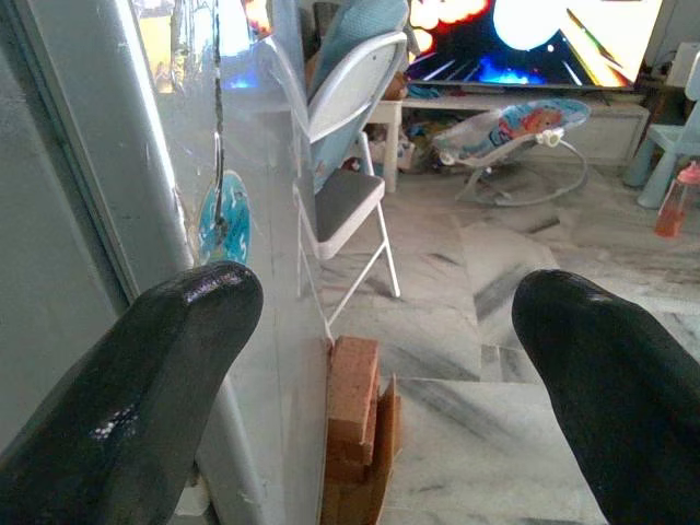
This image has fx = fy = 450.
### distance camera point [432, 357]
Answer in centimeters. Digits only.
114.3

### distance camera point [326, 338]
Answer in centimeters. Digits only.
88.1

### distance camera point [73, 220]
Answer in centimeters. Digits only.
16.9

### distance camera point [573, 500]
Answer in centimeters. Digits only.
84.6

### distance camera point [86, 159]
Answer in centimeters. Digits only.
15.7

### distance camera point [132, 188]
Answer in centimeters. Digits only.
16.2

